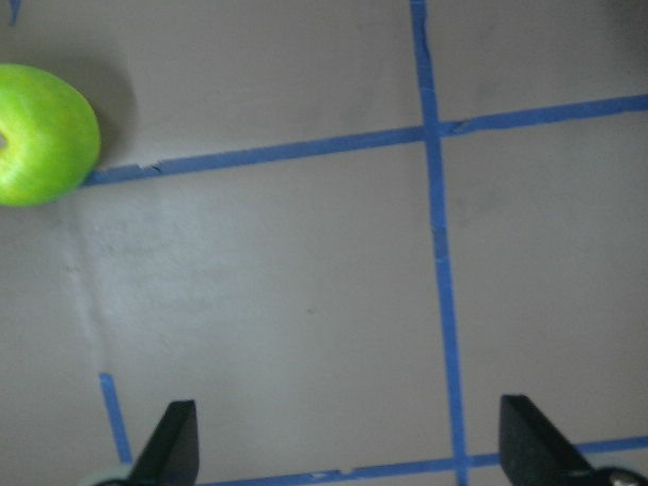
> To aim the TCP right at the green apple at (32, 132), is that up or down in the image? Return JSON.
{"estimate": "up"}
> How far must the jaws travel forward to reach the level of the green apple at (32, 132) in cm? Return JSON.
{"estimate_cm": 11.4}
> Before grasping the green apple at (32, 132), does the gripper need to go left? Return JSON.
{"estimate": true}
